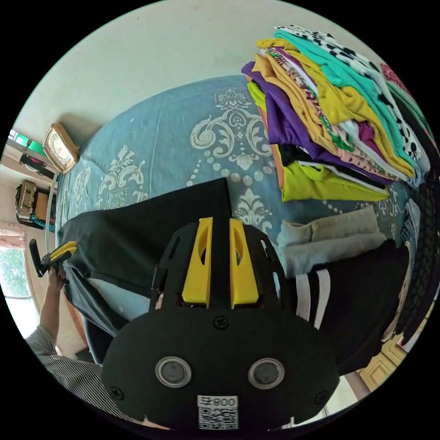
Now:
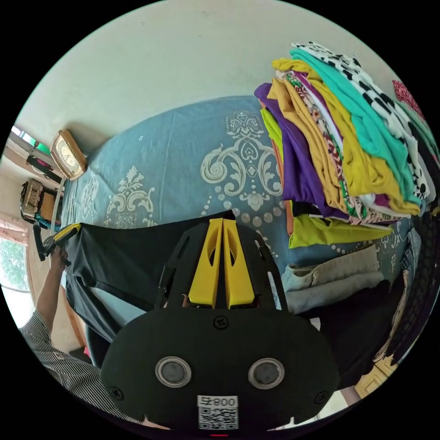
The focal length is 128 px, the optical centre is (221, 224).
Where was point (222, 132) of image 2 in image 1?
[210, 105]
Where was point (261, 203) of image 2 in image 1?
[250, 163]
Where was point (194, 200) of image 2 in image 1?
[184, 166]
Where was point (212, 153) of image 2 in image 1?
[201, 123]
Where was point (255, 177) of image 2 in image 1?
[244, 140]
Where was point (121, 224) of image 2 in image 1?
[112, 201]
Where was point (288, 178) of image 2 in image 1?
[271, 123]
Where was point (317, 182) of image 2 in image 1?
[299, 122]
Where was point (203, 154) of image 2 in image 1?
[192, 125]
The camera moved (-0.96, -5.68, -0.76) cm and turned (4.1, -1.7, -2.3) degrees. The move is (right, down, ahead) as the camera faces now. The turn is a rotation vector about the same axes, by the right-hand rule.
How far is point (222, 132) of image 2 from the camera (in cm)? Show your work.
In image 1: (210, 105)
Lens distortion: too large to triangulate
Estimated depth ≈ 28.4 cm
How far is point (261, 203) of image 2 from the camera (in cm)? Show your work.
In image 1: (250, 163)
Lens distortion: too large to triangulate
Estimated depth ≈ 23.6 cm
